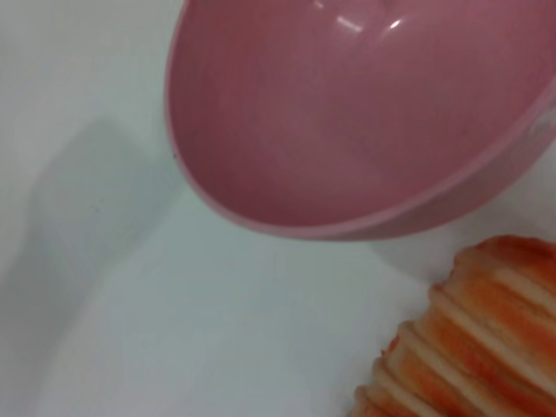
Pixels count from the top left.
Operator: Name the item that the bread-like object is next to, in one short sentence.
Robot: The bread-like object is next to a pink bowl.
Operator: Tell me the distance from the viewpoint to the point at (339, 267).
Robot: 228 mm.
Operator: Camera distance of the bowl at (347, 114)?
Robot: 252 mm.
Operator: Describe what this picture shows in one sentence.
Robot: A pink bowl and part of a ridged, golden-brown, bread-like item are on a plain whitish surface.
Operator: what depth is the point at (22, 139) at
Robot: 369 mm.
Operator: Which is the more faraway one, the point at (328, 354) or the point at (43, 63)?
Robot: The point at (43, 63).
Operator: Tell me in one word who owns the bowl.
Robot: Unknown
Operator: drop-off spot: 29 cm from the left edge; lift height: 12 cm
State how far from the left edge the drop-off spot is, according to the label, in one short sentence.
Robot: The drop-off spot is 29 cm from the left edge.
